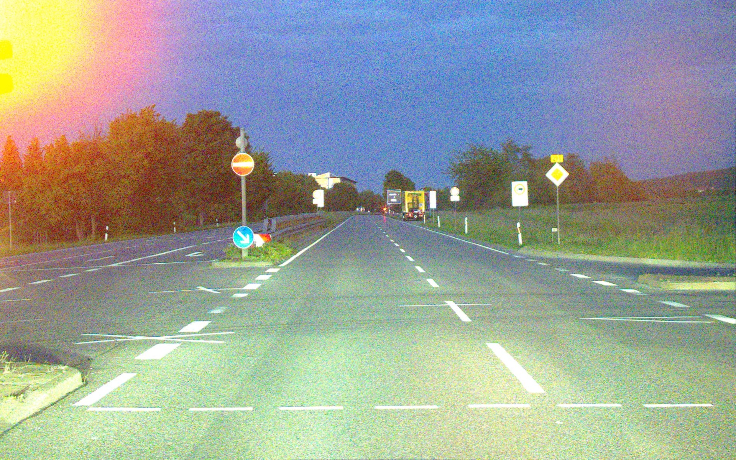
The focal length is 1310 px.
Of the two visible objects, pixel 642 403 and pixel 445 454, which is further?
pixel 642 403

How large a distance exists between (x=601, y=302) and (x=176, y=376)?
11.3 m

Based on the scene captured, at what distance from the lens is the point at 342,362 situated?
13.1 m

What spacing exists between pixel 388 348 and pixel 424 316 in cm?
445

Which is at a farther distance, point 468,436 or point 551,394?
point 551,394

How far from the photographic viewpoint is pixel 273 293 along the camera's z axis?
2372 cm

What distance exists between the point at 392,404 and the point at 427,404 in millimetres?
277

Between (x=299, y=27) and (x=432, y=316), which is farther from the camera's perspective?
(x=299, y=27)

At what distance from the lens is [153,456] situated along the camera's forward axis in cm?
817

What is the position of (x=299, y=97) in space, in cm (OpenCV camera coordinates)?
(-176, -340, 3513)

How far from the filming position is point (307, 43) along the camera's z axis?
34950 millimetres

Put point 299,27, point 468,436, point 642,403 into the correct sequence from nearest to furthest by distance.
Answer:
point 468,436, point 642,403, point 299,27

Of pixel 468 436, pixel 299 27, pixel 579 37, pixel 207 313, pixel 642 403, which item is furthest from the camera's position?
pixel 579 37

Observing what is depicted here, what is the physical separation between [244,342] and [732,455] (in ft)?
25.7

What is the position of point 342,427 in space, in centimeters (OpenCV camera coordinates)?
(-16, 140, 913)

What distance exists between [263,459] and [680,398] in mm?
4035

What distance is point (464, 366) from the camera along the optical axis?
1267 centimetres

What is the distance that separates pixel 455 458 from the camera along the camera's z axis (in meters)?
7.97

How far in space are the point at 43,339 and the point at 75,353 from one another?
209 cm

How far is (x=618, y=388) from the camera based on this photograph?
11238mm

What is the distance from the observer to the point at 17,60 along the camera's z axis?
10821mm

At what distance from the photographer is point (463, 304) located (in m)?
21.0

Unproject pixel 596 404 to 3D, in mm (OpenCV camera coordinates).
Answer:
(1814, 1399, 10313)
